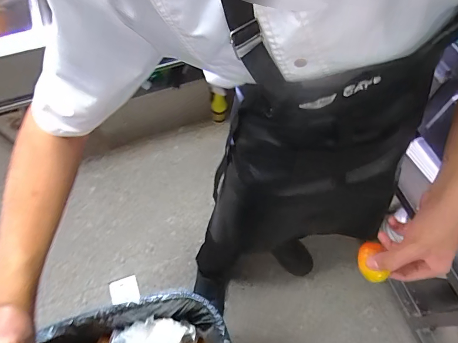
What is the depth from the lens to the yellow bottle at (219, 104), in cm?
153.0
